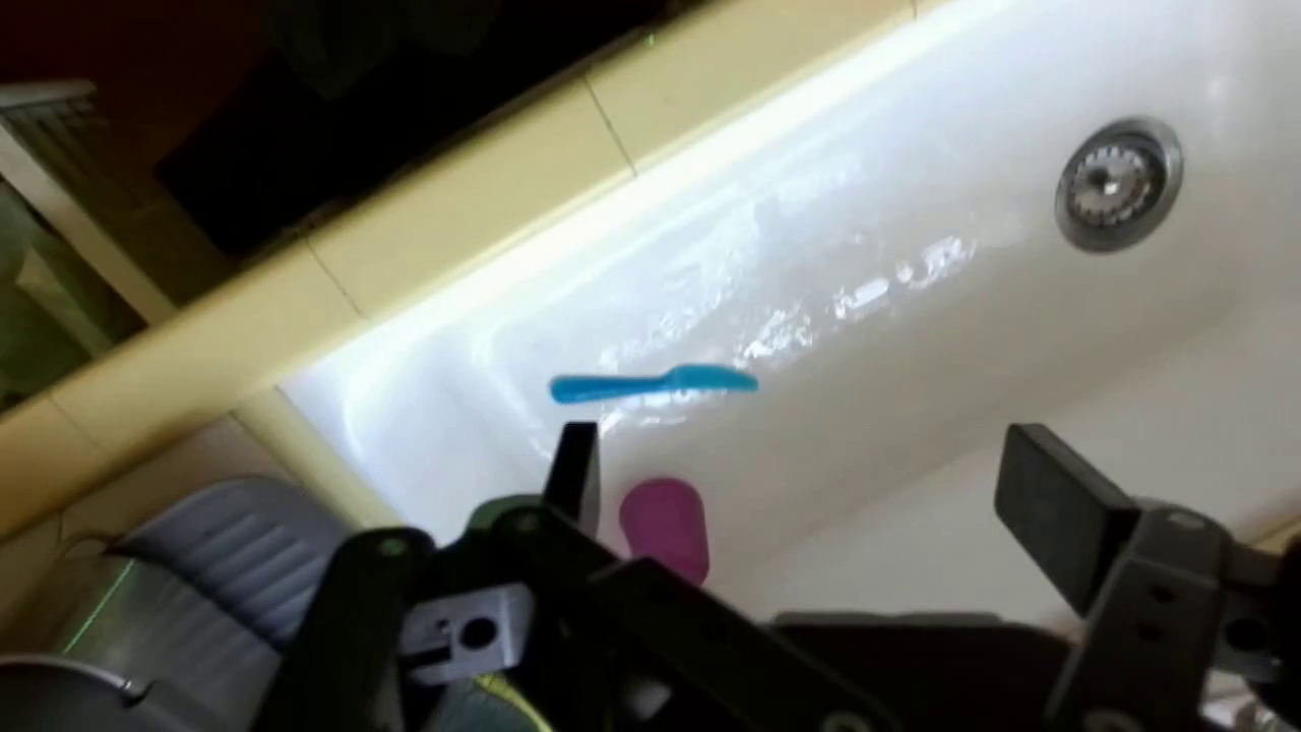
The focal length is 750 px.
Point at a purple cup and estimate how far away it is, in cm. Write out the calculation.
Position in the image: (666, 523)
Edges: (623, 535), (706, 529)
Span in the image = sqrt((706 - 623)^2 + (535 - 529)^2) = 83 px
Real span ≈ 7.1 cm
Distance = focal length * real span / span in the image = 750 * 7.1 / 83 = 64.2 cm
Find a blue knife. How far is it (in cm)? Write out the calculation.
Position in the image: (657, 384)
Edges: (549, 390), (753, 375)
Span in the image = sqrt((753 - 549)^2 + (390 - 375)^2) = 205 px
Real span ≈ 17.1 cm
Distance = focal length * real span / span in the image = 750 * 17.1 / 205 = 62.6 cm
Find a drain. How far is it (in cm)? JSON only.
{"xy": [1119, 186], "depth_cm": 61.6}
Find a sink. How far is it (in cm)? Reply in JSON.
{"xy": [916, 426], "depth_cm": 67.7}
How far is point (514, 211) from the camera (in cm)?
36.7
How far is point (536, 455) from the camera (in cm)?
62.5
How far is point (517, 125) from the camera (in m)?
0.352
